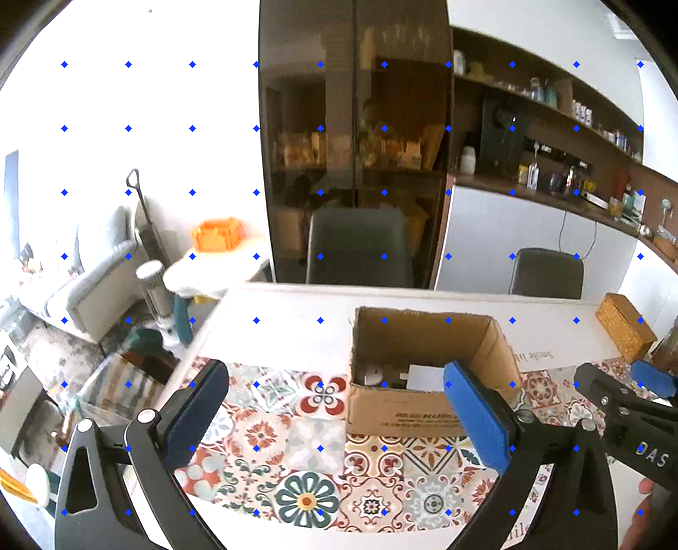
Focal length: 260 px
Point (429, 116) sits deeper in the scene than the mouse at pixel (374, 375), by 47.7 centimeters.
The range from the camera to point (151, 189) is 151.2 centimeters.
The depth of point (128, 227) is 152.7 centimeters.
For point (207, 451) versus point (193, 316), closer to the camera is point (207, 451).
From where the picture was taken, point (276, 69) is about 81.9 centimeters away.
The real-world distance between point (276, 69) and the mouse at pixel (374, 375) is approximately 122.0 centimeters.
